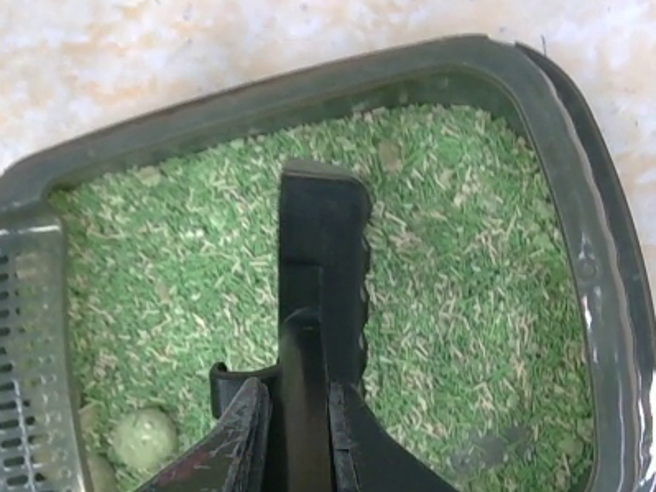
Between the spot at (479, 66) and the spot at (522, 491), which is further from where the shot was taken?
the spot at (522, 491)
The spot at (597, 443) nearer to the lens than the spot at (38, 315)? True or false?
true
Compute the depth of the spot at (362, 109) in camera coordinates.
approx. 13.8 inches
